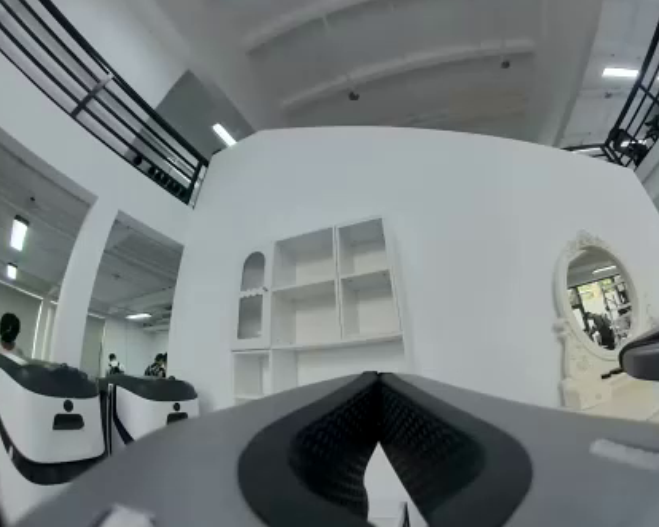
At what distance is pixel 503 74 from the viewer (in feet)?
10.00

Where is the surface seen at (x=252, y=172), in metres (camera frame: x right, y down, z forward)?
(-0.785, -0.892, 2.309)

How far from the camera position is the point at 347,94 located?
4.09 meters

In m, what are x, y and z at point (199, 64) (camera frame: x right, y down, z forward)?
(-1.963, -2.763, 2.701)

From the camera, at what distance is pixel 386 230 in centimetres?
118.5

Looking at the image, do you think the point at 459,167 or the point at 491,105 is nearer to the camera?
the point at 459,167

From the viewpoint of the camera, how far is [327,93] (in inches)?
161.48

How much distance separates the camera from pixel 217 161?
278.2 cm

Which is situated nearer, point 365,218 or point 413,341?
point 413,341

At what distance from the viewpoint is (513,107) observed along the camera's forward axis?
11.600ft

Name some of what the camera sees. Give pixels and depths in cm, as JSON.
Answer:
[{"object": "hutch shelves", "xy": [327, 298], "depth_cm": 144.9}]

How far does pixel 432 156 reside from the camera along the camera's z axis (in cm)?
149.5

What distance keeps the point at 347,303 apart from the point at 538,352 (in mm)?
1000

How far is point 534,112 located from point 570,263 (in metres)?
5.14

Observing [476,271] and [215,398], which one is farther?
[215,398]

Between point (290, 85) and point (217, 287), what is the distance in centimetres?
419.5

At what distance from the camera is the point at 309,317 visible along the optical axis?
145.5 centimetres

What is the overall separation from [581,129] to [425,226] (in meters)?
5.38
